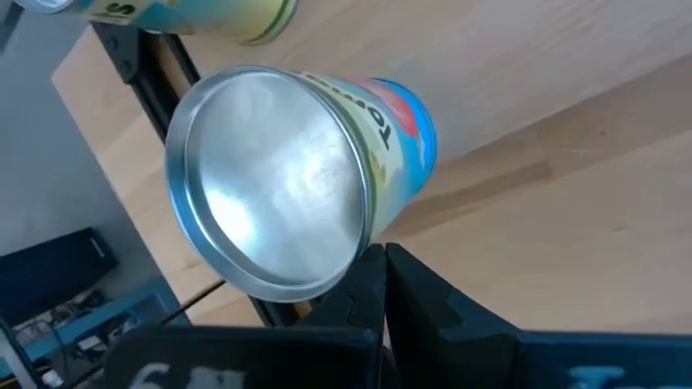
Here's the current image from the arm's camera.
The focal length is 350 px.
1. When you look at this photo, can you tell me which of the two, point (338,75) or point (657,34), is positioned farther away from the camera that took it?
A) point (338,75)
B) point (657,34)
A)
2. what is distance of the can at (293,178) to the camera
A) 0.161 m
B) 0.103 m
B)
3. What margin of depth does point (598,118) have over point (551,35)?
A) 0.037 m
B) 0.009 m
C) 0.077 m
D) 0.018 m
A)
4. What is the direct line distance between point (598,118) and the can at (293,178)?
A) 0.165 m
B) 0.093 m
A)
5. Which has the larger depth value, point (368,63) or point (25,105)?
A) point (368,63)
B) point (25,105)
B)
